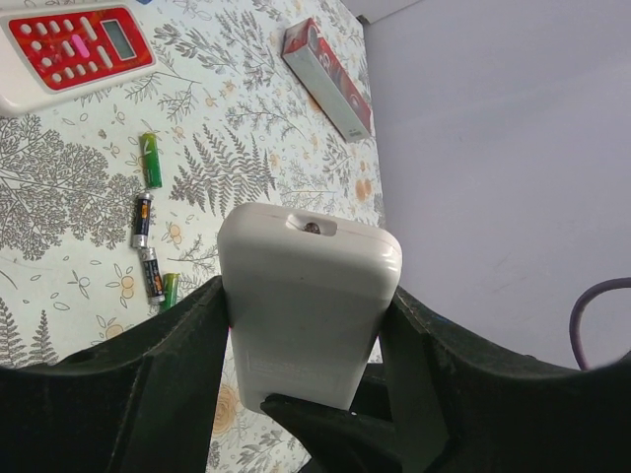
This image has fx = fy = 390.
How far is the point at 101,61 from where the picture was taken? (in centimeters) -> 26.5
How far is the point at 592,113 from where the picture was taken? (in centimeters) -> 63.5
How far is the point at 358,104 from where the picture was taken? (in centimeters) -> 60.0
